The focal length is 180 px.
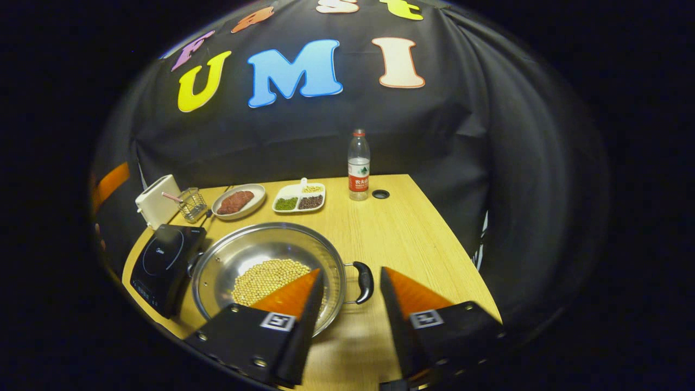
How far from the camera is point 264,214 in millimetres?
461

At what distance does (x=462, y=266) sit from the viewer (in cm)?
25.9

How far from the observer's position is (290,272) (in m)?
0.272

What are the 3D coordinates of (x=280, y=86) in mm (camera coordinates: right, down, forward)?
(-224, -426, 430)

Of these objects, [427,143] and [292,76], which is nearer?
[292,76]

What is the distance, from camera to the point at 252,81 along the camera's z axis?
40.2cm

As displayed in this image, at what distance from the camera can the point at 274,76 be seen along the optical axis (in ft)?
1.320

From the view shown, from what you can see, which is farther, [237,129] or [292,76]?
[237,129]

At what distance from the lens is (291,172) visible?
24.80 inches

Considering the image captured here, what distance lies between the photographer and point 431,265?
10.89 inches

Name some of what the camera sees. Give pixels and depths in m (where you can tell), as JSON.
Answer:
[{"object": "steel pot", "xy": [239, 255], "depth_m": 0.282}, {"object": "white toaster", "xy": [155, 201]}, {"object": "wire basket", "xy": [191, 203]}, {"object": "water bottle", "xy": [358, 168]}, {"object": "black induction cooktop", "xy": [165, 260]}]

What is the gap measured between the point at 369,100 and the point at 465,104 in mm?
355

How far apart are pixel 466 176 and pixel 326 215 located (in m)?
0.532

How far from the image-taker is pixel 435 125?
0.505m

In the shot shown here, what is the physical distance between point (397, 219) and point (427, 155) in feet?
1.108

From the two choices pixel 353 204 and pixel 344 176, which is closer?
pixel 353 204

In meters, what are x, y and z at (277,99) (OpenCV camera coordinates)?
(-0.238, -0.384, 0.459)

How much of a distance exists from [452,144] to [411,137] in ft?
0.519
